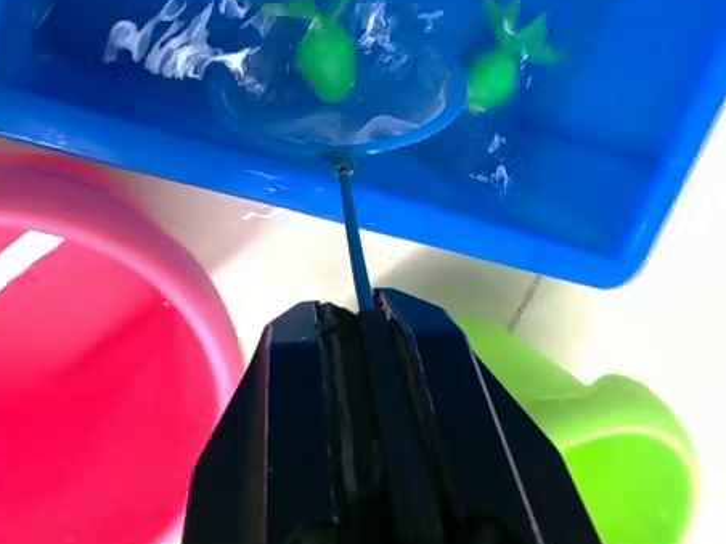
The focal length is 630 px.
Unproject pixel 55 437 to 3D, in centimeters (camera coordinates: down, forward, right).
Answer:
(5.3, 19.7, -9.9)

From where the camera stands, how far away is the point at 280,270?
22.9 centimetres

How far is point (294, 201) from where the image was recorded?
0.487 feet

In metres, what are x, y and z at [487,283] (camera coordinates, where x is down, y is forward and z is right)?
(0.004, 0.262, 0.050)

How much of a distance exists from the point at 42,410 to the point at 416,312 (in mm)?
170

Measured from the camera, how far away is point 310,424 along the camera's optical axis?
0.063m

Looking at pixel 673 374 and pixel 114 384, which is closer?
pixel 114 384

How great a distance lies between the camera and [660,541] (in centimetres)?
25.7

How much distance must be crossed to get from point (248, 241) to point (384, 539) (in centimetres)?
16.6

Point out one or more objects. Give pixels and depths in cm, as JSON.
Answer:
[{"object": "green fish", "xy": [323, 55], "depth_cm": 18.3}]

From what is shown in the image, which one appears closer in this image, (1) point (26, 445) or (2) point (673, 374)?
(1) point (26, 445)

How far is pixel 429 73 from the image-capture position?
0.674ft

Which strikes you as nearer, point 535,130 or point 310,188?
point 310,188

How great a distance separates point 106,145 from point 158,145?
0.42 inches

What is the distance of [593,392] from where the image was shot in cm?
20.4

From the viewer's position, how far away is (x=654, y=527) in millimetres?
256

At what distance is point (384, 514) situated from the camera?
0.205 ft

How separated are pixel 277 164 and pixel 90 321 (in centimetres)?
10.2
